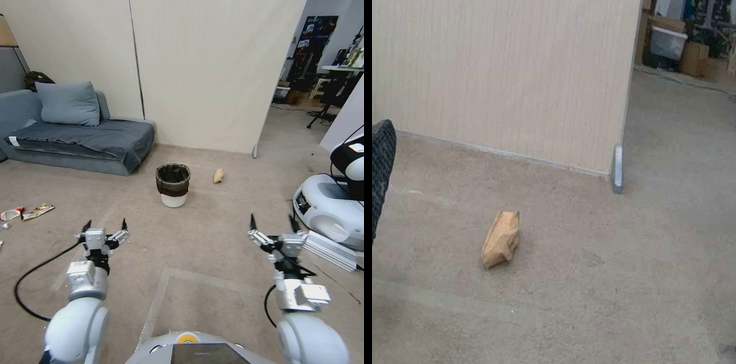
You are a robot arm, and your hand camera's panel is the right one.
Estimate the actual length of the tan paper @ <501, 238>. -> 16.4cm
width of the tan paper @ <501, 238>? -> 9.1cm
